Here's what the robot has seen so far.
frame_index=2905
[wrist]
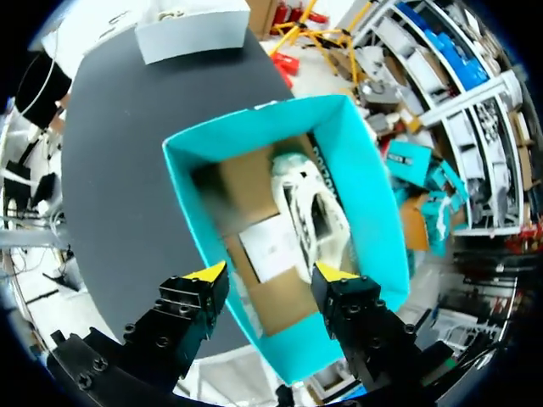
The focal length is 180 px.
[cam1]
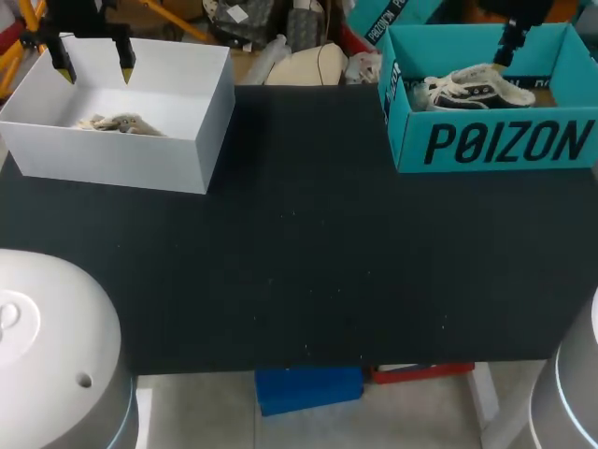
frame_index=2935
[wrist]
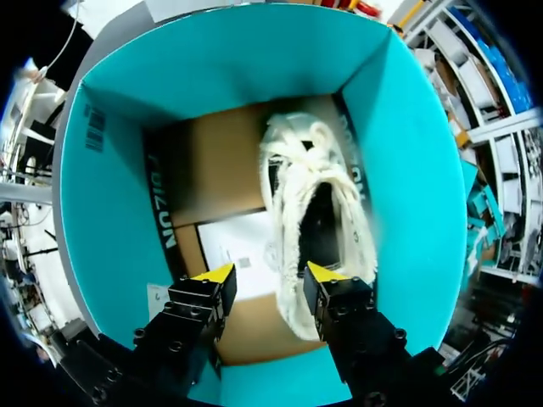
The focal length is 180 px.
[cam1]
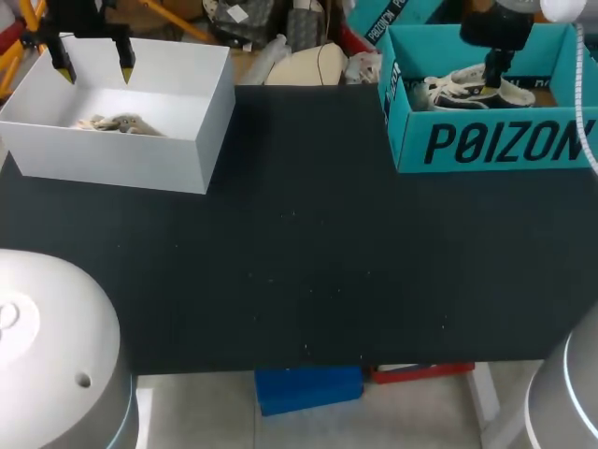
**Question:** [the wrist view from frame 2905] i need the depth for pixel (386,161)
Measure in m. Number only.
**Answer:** 1.180

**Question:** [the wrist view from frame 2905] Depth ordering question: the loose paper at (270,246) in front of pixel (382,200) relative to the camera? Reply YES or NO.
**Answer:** NO

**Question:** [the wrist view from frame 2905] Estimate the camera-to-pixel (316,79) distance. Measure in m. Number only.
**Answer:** 1.372

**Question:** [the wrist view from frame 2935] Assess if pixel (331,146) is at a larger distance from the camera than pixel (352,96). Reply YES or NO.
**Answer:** NO

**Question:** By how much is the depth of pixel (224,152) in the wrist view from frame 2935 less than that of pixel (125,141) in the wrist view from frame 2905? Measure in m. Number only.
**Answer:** 0.072

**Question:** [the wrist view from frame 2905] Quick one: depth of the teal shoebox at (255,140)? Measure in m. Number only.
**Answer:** 0.304

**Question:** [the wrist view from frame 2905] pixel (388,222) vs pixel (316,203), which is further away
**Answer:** pixel (316,203)

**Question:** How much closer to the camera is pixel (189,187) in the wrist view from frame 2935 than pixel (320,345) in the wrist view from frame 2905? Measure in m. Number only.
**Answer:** 0.034

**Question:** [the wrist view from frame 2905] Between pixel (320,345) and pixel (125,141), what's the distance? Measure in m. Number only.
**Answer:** 0.580

